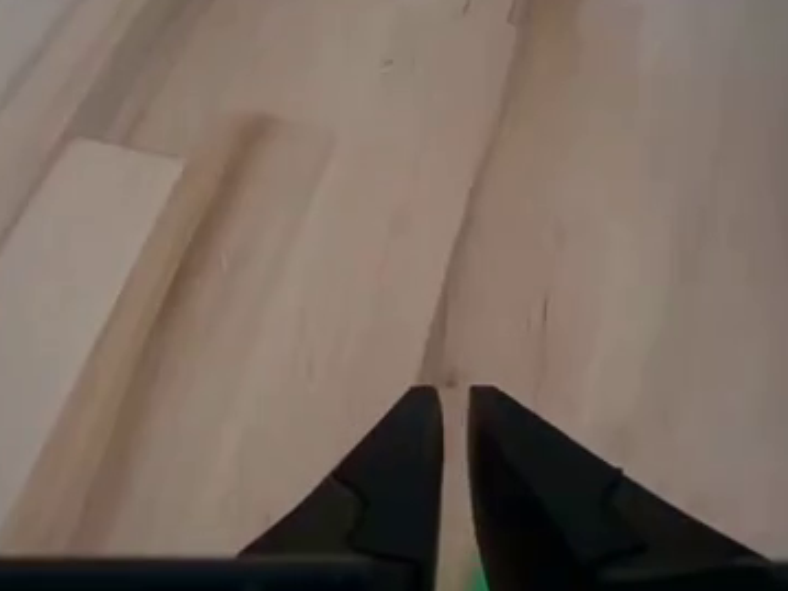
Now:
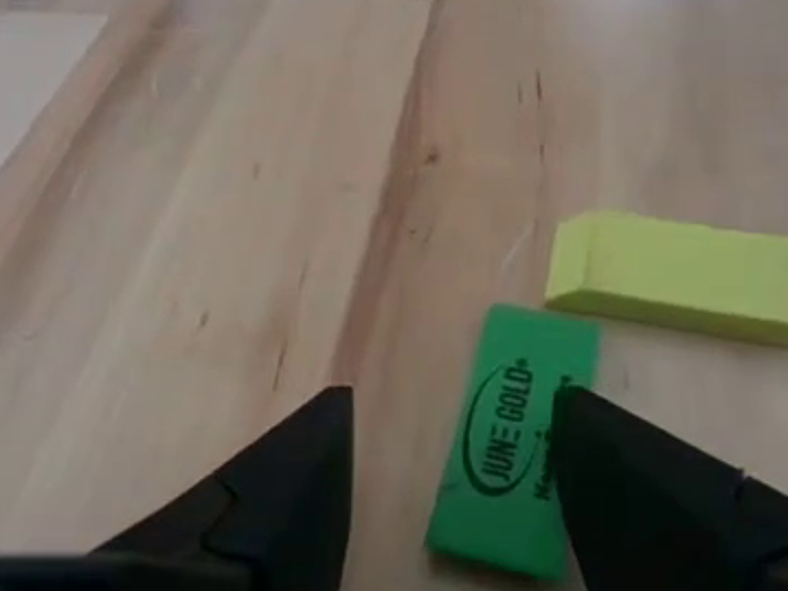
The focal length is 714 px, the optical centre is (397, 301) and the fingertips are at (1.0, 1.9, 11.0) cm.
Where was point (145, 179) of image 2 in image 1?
[221, 363]
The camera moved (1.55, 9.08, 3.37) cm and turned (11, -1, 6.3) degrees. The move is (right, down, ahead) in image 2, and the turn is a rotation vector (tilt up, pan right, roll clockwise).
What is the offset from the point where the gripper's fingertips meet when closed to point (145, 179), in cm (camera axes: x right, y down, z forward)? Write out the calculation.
In image 1: (221, 363)
Lens distortion: small
Without the rotation = (221, 363) rotated by (-11, 1, -6.3) degrees = (243, 524)
Shift in y = 524 − 179 = 345 px
Pixels from centre = 524 − 301 = 223 px
Depth = (focal length × move down − pixels from centre × move ahead) / shift = (714 × 9.08 − 223 × 3.37) / 345 = (6483.12 − 751.51) / 345 = 5731.61 / 345 = 16.6 cm
Right of the camera = (x − centre x) × depth / focal length = (145 − 397) × 16.6 / 714 = -5.9 cm
Down from the camera = (y − centre y) × depth / focal length = (179 − 301) × 16.6 / 714 = -2.8 cm
Offset = (right, down, depth) − fingertips = (-5.9, -2.8, 16.6) − (1.0, 1.9, 11.0) = (-6.9, -4.7, 5.6) cm
If I closed now, would that point be between the fingertips? no
